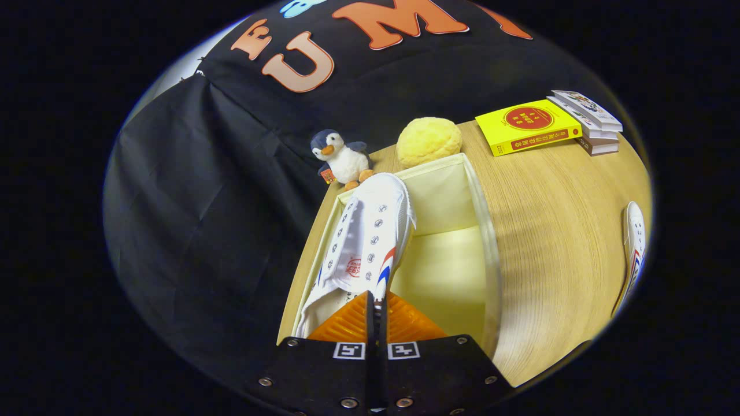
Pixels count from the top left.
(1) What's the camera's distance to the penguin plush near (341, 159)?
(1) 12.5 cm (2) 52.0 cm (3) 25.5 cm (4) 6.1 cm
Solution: 2
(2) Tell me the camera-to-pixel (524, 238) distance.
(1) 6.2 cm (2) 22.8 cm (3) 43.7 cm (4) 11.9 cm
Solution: 2
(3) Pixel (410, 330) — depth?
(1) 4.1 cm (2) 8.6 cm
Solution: 2
